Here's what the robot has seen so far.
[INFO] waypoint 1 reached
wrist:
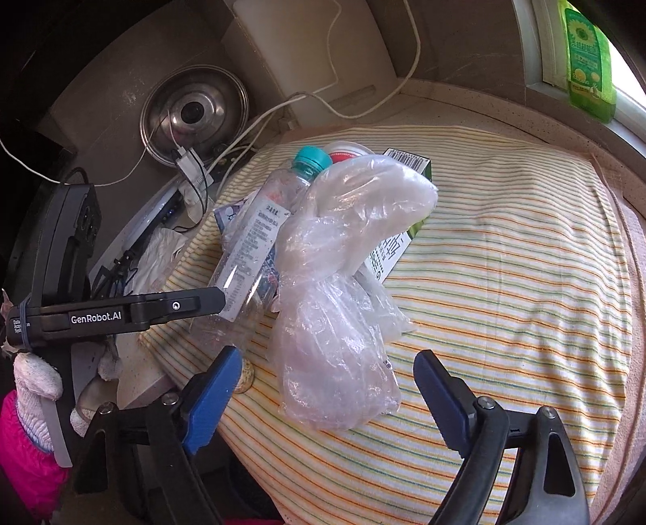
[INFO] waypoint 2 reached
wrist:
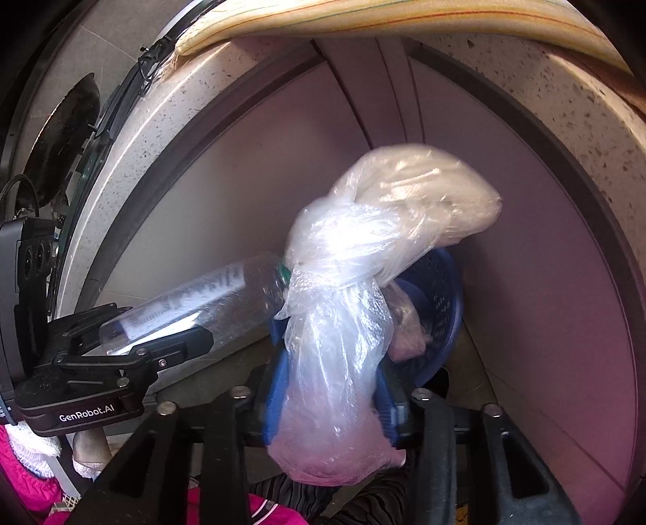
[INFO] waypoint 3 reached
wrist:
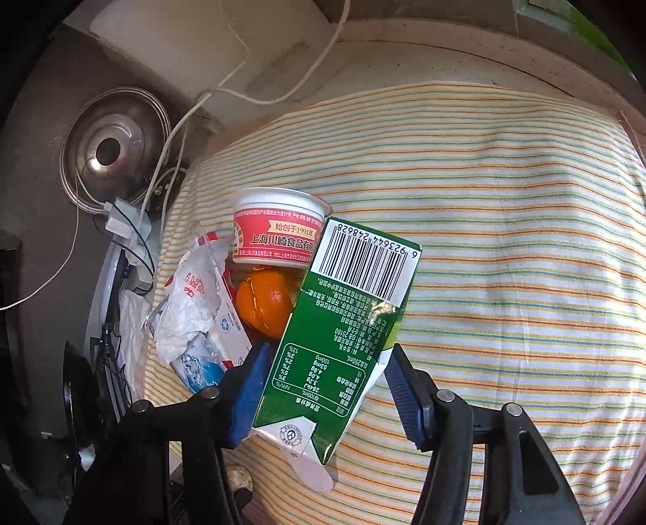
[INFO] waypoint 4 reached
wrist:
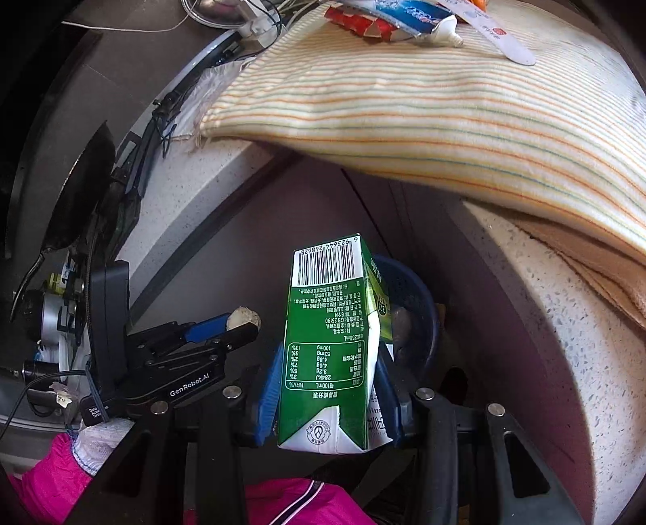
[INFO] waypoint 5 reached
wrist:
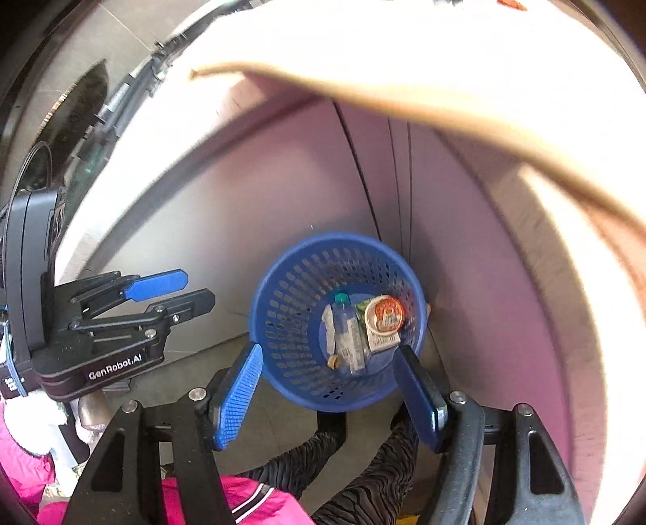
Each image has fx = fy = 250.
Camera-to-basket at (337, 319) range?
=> ~0.558 meters
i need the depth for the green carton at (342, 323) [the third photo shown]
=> ~0.098 meters
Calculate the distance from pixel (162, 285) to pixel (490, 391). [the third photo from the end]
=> ~0.377 meters
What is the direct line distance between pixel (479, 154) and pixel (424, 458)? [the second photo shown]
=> ~0.196 meters
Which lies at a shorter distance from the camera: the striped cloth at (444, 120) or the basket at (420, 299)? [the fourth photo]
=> The striped cloth
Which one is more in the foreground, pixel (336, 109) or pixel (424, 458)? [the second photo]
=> Pixel (424, 458)
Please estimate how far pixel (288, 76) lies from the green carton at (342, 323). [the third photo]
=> ~0.430 meters
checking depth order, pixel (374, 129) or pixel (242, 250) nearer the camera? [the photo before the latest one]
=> Pixel (374, 129)
